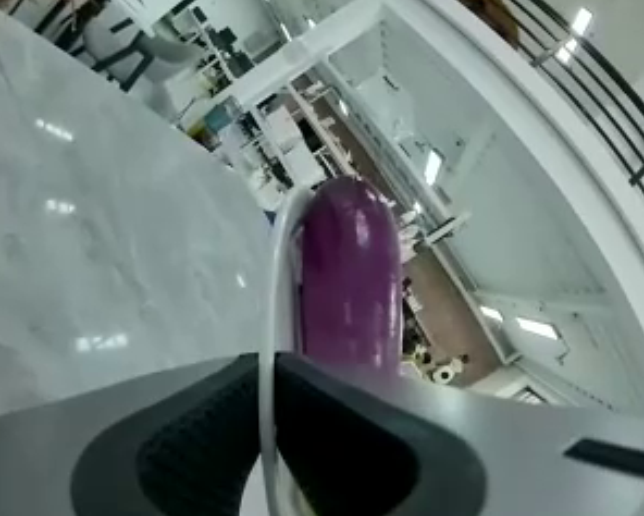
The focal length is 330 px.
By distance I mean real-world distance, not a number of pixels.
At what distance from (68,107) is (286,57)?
297.3 cm

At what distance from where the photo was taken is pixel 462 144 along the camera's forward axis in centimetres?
389.6

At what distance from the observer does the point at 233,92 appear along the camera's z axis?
9.234 ft

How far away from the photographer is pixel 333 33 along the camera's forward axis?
269.1 cm

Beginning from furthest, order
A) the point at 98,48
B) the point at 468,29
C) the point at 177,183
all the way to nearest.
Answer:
the point at 468,29
the point at 98,48
the point at 177,183

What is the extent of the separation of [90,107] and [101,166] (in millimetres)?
122

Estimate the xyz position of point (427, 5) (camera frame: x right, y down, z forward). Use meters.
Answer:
(1.085, -2.277, 2.512)

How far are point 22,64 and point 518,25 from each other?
3973mm

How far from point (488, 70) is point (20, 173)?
3129 millimetres

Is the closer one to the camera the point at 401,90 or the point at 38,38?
the point at 38,38

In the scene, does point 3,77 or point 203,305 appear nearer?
point 3,77

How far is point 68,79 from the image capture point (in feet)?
1.121

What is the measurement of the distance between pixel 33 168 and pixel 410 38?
342.6cm

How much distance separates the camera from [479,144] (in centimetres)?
343.4

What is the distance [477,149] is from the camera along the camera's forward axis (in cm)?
352.8

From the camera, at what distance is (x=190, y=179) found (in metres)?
0.600

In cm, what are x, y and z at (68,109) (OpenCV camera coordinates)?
(-32.7, -18.4, 31.9)

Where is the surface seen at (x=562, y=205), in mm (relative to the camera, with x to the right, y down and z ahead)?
(1915, -339, 2387)

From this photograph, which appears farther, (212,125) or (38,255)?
(212,125)

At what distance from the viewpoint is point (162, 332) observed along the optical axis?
32.3 centimetres

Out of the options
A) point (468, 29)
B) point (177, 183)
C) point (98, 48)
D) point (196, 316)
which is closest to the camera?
point (196, 316)

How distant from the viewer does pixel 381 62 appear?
427.9 centimetres
